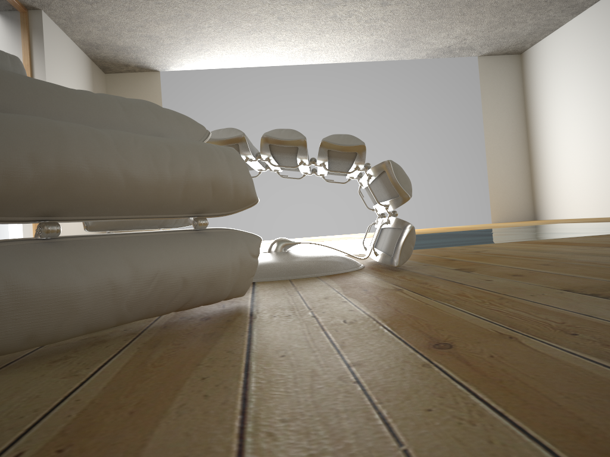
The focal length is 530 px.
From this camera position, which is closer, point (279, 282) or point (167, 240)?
point (167, 240)

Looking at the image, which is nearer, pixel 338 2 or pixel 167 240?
pixel 167 240

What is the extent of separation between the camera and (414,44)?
697cm

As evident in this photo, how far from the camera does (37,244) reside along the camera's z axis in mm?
649

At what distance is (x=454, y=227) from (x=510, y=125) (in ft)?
6.78

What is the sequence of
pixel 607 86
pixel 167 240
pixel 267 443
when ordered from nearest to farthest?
1. pixel 267 443
2. pixel 167 240
3. pixel 607 86

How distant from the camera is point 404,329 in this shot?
65cm

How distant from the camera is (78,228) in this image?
5751mm

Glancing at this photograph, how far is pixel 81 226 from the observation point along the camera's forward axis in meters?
5.83

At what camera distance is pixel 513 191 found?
25.2 feet

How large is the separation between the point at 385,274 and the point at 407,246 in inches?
3.9

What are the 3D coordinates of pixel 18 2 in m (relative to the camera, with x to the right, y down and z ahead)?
(-2.67, -1.96, 4.93)

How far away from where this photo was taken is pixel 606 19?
5.86 metres

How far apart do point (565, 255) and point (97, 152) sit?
1.33m

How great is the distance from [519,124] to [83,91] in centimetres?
779

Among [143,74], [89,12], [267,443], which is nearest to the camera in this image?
[267,443]

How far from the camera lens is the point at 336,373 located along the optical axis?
48 centimetres

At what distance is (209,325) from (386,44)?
21.8 ft

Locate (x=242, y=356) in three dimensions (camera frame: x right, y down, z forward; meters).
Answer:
(-0.07, 0.16, 0.58)

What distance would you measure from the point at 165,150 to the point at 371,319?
40cm

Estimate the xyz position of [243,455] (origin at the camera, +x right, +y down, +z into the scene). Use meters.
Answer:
(-0.04, 0.15, 0.32)

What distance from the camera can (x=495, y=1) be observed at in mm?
5760

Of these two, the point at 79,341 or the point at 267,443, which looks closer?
the point at 267,443
